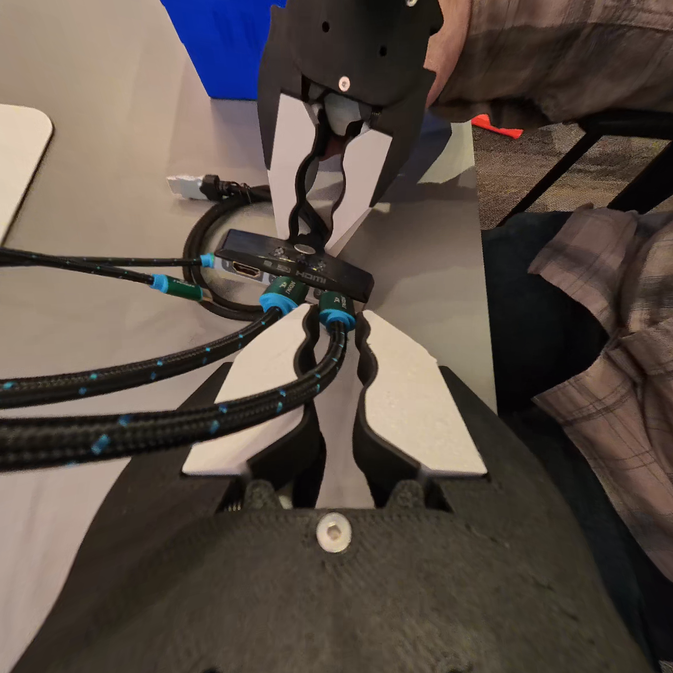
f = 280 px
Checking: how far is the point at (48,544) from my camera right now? 20.2 centimetres.
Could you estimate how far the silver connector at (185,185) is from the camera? 26.4 centimetres.
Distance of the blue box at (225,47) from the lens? 26.0 centimetres.
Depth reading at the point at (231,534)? 4.9 centimetres.
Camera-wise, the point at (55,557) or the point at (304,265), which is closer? The point at (304,265).
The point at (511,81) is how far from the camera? 21.1 centimetres.
